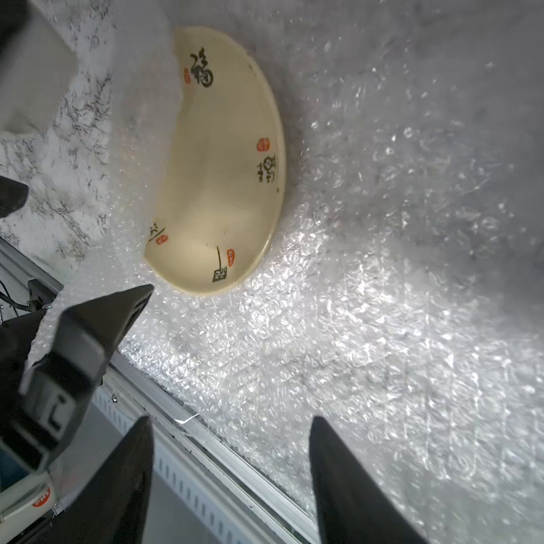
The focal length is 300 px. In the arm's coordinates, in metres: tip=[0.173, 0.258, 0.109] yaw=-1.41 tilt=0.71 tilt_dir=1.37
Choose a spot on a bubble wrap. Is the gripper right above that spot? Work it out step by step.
Bubble wrap: at (453, 308)
Spot straight below the gripper: (345, 327)
Offset right in the picture ≈ 0.047 m
Offset up in the picture ≈ 0.022 m
Picture right, in the arm's axes = (cos(yaw), sin(yaw)) = (cos(-1.41), sin(-1.41)) = (0.160, -0.987)
Picture up, in the arm's axes = (-sin(yaw), cos(yaw)) = (0.987, 0.160)
Move = offset right × picture right + offset up × picture up = 0.047 × (0.160, -0.987) + 0.022 × (0.987, 0.160) = (0.029, -0.043) m
Target = tip + move = (0.173, 0.258) + (0.029, -0.043) = (0.202, 0.215) m
Distance to move = √(0.029² + (-0.043)²) = 0.052 m
Lined up (within 0.02 m)? 0.052 ≥ 0.02, so no
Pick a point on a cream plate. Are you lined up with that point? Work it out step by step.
Cream plate: at (223, 186)
Spot straight below the gripper: (345, 327)
Offset right in the picture ≈ -0.084 m
Offset up in the picture ≈ 0.072 m
Picture right, in the arm's axes = (cos(yaw), sin(yaw)) = (cos(-1.41), sin(-1.41)) = (0.160, -0.987)
Picture up, in the arm's axes = (-sin(yaw), cos(yaw)) = (0.987, 0.160)
Move = offset right × picture right + offset up × picture up = -0.084 × (0.160, -0.987) + 0.072 × (0.987, 0.160) = (0.058, 0.094) m
Target = tip + move = (0.173, 0.258) + (0.058, 0.094) = (0.231, 0.352) m
Distance to move = √(0.058² + 0.094²) = 0.110 m
Lined up (within 0.02 m)? 0.110 ≥ 0.02, so no
